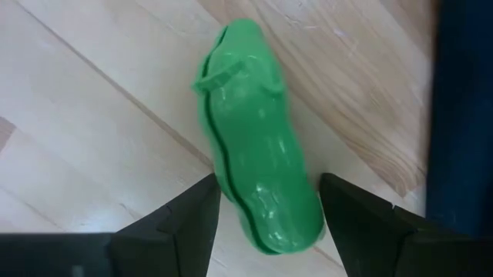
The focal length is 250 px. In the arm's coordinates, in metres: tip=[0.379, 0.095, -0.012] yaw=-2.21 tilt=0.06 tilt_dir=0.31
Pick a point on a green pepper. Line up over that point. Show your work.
Green pepper: at (257, 154)
Where the gripper would land: (271, 182)
Gap right in the image ≈ -0.006 m
Gap up in the image ≈ 0.020 m
Image right, in the arm's axes = (cos(yaw), sin(yaw)) = (cos(-2.21), sin(-2.21)) = (-0.597, -0.803)
Image up, in the arm's axes = (-sin(yaw), cos(yaw)) = (0.803, -0.597)
Move = gap right * image right + gap up * image up = -0.006 * (-0.597, -0.803) + 0.020 * (0.803, -0.597) = (0.020, -0.007) m
New position = tip + move = (0.379, 0.095) + (0.020, -0.007) = (0.399, 0.088) m
Distance to move = sqrt(0.020^2 + (-0.007)^2) = 0.021 m
Already lined up (within 0.02 m)? 0.021 >= 0.02, so no
